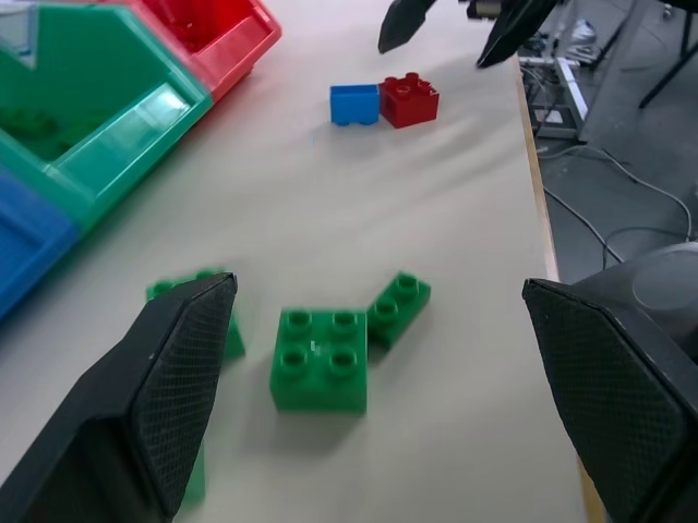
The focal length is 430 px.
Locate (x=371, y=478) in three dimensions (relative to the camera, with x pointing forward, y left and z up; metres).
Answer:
(0.131, -0.007, -0.066)

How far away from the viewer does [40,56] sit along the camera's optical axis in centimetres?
26.2

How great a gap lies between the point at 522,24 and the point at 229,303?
269mm

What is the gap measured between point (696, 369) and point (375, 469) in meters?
0.095

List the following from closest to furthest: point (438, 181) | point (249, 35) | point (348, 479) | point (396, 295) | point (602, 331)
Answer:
point (602, 331), point (348, 479), point (396, 295), point (438, 181), point (249, 35)

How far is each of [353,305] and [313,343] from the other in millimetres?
31

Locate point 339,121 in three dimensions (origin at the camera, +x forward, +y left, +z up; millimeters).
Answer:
(281, 6, 93)

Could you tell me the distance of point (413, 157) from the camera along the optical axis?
0.248 m

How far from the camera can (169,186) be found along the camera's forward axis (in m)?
0.240

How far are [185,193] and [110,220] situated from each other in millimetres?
40

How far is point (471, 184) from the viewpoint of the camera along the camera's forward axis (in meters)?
0.227

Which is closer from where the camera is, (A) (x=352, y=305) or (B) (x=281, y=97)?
(A) (x=352, y=305)

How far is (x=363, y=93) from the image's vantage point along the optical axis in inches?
10.79

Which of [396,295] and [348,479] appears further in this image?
[396,295]

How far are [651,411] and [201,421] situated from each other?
0.240 ft

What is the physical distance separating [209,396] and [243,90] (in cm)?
28.5

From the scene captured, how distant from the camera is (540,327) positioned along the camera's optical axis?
96mm

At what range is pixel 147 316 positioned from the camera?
73 mm

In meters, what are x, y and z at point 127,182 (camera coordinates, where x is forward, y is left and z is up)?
(0.207, 0.107, 0.039)

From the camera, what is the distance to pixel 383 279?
7.24 inches

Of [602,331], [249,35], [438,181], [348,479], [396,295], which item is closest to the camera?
[602,331]

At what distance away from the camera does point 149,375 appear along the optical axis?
2.40 inches
